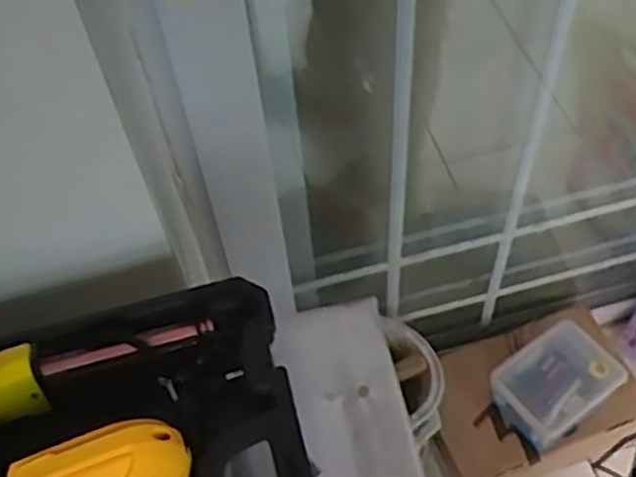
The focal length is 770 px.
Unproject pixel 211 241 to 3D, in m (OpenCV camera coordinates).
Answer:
(-0.121, 0.004, 0.867)

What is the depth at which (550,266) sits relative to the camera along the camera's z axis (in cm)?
124.0

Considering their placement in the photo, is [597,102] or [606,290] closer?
[606,290]

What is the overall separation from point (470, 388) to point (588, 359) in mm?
187

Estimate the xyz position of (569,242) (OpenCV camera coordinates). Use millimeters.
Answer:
(403, 7, 1230)

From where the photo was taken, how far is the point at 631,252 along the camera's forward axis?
4.150ft

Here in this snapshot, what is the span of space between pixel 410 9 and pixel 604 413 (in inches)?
28.85

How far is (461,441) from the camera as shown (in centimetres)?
119.5

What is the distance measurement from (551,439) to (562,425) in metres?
0.034

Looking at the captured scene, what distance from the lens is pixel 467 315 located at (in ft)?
4.290

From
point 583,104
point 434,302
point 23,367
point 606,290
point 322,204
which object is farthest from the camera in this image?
point 583,104

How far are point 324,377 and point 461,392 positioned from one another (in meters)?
0.811

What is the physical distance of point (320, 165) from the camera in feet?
4.810

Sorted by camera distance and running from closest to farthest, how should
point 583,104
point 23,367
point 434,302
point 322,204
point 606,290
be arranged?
1. point 23,367
2. point 322,204
3. point 434,302
4. point 606,290
5. point 583,104

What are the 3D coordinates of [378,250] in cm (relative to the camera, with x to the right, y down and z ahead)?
(8.4, 1.7, 106.8)

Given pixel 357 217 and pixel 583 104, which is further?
pixel 583 104

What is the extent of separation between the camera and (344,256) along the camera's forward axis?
105.9cm

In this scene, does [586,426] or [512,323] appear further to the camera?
[512,323]

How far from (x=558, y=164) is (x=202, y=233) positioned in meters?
0.865

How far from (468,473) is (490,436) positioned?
2.87 inches

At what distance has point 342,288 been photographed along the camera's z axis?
1.043m

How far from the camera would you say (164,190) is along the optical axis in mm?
784

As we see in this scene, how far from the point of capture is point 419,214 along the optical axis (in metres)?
1.411
